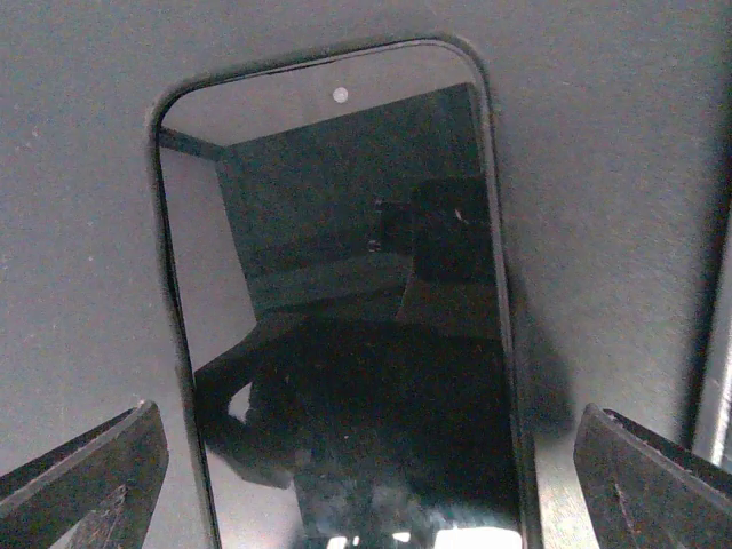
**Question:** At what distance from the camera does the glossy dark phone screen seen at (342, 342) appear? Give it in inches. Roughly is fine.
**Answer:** 4 in

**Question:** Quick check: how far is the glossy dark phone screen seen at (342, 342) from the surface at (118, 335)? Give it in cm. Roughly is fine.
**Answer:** 6 cm

